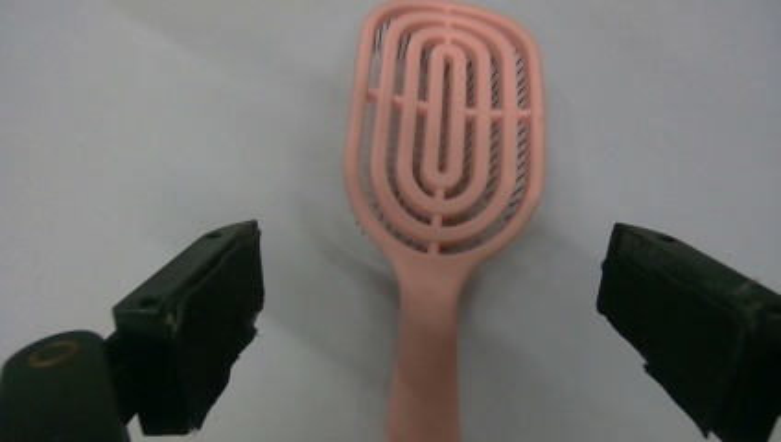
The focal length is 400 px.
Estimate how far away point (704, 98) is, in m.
0.201
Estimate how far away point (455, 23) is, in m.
0.163
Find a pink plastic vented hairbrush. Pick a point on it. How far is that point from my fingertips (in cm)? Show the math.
Where the fingertips would meet: at (421, 244), depth ≈ 11.2 cm
Pink plastic vented hairbrush: at (442, 151), depth ≈ 15.2 cm
Forward = object depth - fingertip depth = 15.2 - 11.2 = 4.0 cm
Right of the fingertips ≈ 1.1 cm
Down from the fingertips ≈ -3.3 cm
Straight-line distance = √(forward² + right² + down²) = √(4.0² + 1.1² + (-3.3)²) = 5.3 cm
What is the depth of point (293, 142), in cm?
17.6
